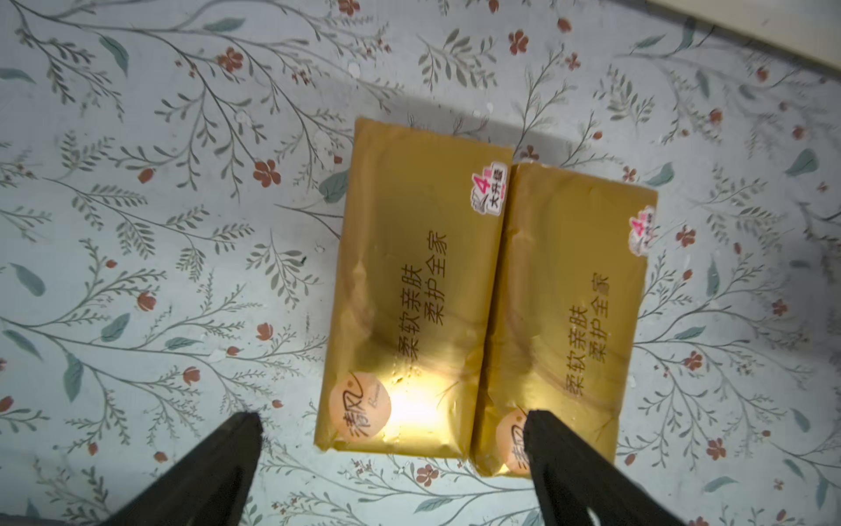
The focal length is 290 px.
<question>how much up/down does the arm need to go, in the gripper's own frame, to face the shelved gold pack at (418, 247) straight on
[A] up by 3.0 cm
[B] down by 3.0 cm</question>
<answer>A</answer>
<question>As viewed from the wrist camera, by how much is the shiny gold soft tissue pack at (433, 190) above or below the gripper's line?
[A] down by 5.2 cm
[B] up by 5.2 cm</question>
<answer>B</answer>
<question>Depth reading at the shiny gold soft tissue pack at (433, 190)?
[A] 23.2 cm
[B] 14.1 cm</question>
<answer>B</answer>
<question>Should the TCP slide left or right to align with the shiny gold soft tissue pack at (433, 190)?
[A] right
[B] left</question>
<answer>A</answer>
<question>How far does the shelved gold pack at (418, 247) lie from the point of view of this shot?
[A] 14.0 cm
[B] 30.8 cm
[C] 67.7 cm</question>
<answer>A</answer>
